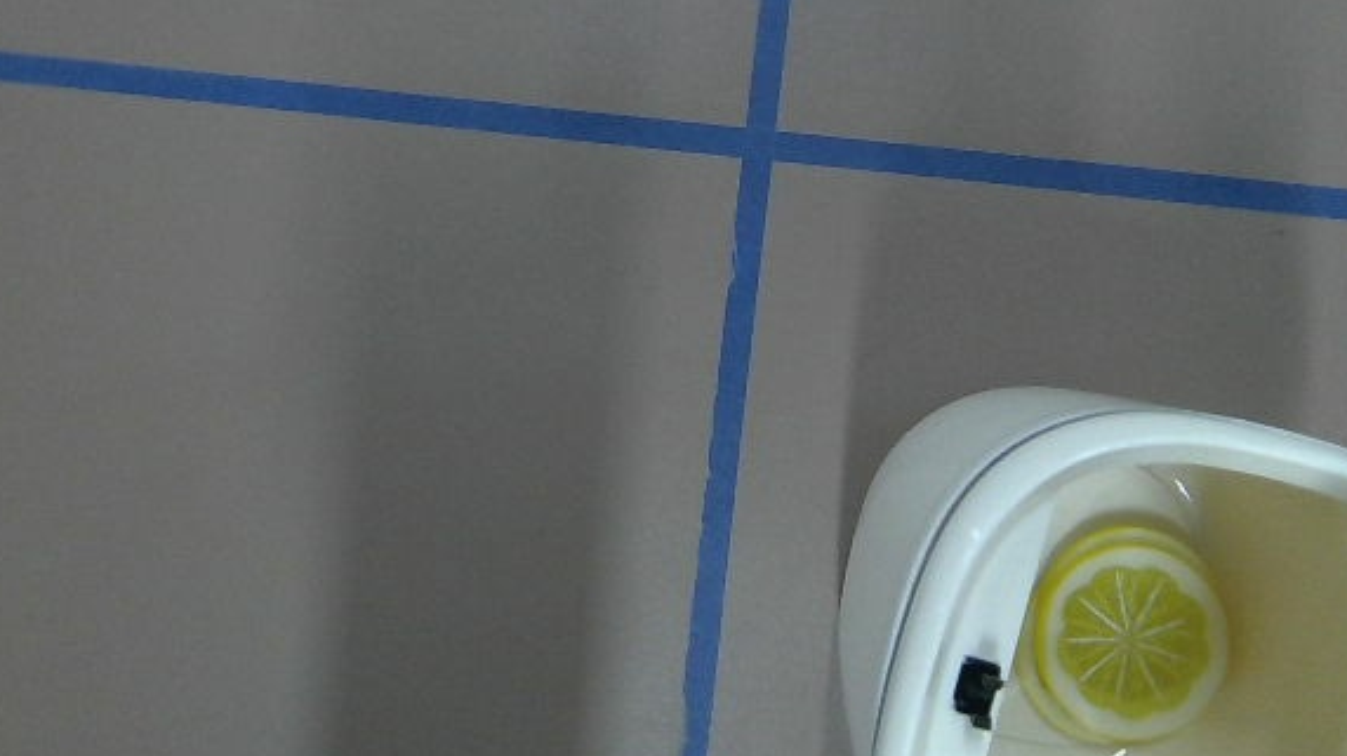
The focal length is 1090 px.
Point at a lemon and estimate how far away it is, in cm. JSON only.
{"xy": [1131, 632], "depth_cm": 33.6}
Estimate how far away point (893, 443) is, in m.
0.355
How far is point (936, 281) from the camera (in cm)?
35.7
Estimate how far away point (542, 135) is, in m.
0.362
